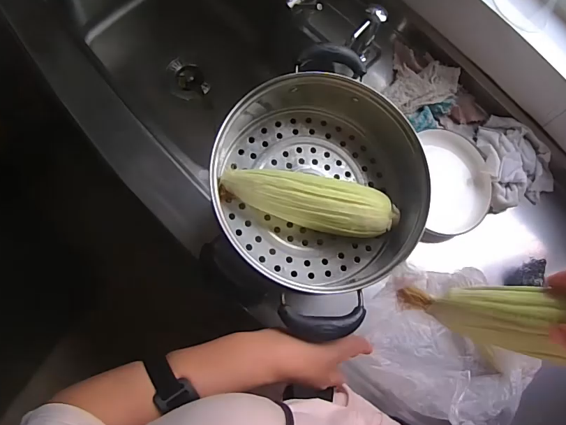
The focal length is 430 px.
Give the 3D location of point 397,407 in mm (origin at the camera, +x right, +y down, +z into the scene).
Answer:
(153, 288, 566)

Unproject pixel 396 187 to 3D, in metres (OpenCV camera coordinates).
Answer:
(0.141, -0.030, 0.522)

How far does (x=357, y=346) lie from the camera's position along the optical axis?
1.494 feet

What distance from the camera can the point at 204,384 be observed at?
347mm

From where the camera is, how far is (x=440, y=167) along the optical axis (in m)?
0.655

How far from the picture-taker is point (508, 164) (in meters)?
0.637

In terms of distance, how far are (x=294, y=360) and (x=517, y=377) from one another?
1.093ft

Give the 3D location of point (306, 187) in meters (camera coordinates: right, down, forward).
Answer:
(0.025, -0.027, 0.467)

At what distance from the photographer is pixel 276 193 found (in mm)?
473

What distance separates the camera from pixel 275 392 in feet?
1.246

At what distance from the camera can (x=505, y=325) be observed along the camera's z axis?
12.16 inches

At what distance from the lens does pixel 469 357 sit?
555 millimetres

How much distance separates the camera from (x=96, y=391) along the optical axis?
13.02 inches
